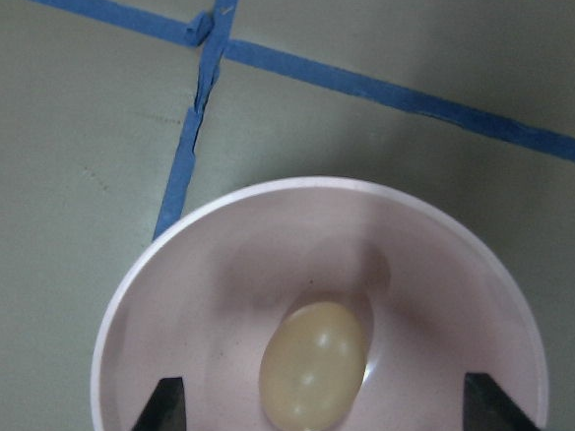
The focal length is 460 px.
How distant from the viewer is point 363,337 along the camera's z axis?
0.691ft

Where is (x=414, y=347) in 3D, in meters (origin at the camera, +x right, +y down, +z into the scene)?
(0.056, 0.059, 0.201)

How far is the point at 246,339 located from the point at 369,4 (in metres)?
0.16

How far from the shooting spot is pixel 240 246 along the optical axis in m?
0.19

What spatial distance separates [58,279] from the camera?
0.722ft

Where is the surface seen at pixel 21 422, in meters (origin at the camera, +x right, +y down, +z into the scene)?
(-0.136, 0.106, 0.229)

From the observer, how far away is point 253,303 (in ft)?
0.69

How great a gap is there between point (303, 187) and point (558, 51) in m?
0.14

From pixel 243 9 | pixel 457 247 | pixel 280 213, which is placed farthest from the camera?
pixel 243 9

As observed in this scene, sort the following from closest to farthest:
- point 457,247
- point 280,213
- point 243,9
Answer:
point 457,247
point 280,213
point 243,9

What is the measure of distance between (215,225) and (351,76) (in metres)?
0.10

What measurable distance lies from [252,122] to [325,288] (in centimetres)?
8.3

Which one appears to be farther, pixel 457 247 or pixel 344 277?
pixel 344 277

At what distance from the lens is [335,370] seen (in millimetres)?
181

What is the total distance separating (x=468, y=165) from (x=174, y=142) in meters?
0.14

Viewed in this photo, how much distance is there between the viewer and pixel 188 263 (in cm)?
16.9

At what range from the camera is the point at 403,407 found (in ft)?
0.66

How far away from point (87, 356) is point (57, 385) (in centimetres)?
2.2

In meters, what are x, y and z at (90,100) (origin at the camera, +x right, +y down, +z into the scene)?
(-0.091, -0.053, 0.210)

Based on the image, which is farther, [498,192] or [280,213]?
[498,192]

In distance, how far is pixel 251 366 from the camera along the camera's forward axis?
0.701ft

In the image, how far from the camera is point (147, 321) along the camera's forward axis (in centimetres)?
16.7

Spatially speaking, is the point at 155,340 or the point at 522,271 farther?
the point at 522,271
